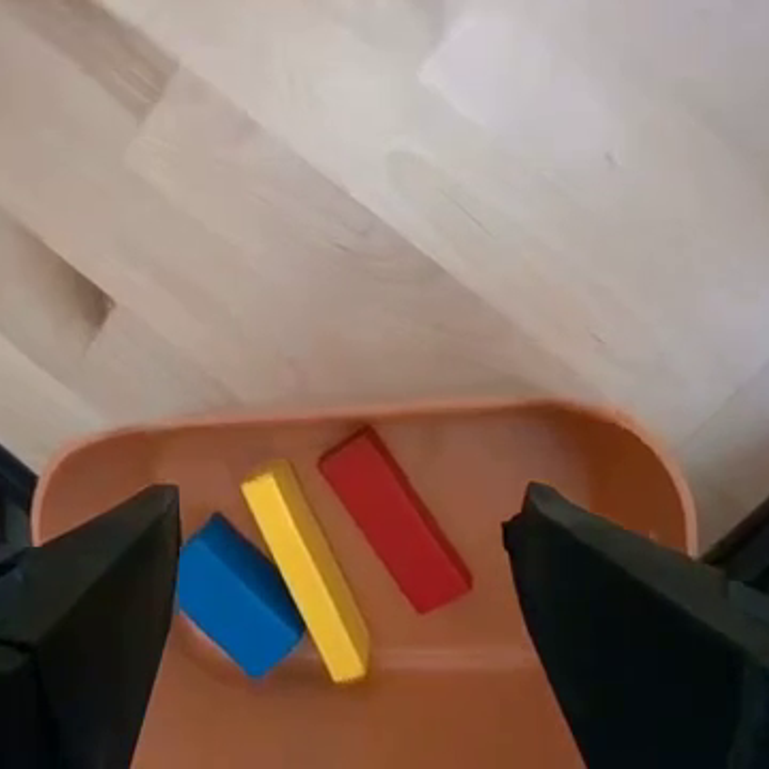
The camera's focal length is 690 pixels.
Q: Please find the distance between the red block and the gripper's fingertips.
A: The red block is 7 inches away.
